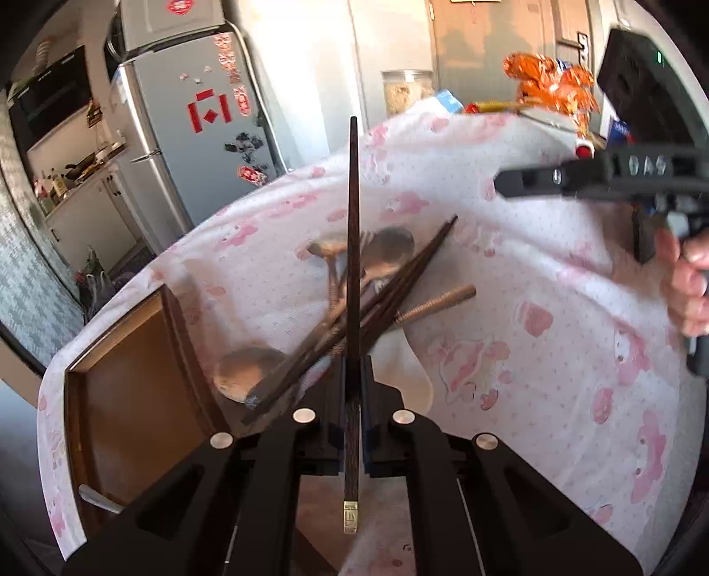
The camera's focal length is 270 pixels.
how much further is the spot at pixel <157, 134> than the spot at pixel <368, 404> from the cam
Just about 16.3 in.
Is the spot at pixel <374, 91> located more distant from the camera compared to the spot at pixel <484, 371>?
yes
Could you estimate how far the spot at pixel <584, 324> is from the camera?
I'd say 6.2 in.
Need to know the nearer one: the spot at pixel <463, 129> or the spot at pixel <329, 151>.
The spot at pixel <463, 129> is in front.
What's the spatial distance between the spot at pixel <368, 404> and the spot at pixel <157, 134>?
It's about 32.3 in.
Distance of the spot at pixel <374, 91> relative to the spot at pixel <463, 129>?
They're about 28.0 in apart.
